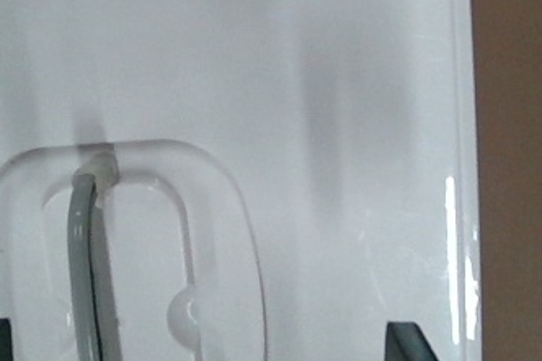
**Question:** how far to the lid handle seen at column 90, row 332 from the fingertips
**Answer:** Around 1.9 in.

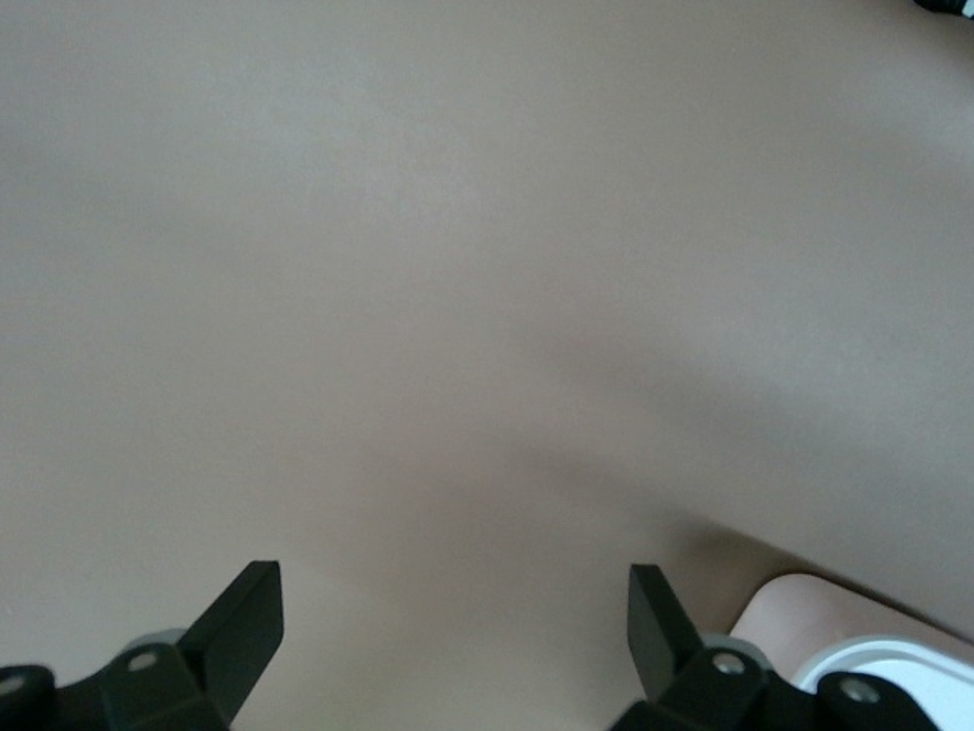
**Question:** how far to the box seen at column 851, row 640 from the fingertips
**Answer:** Around 15.5 in.

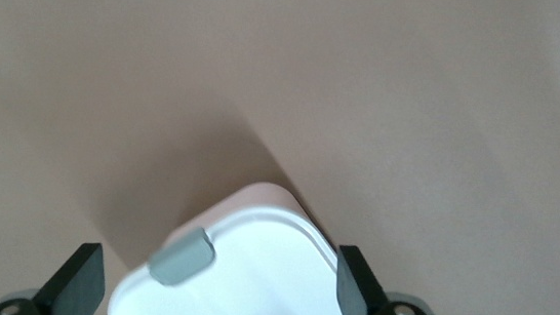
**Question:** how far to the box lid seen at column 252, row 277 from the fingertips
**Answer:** Around 9.0 in.

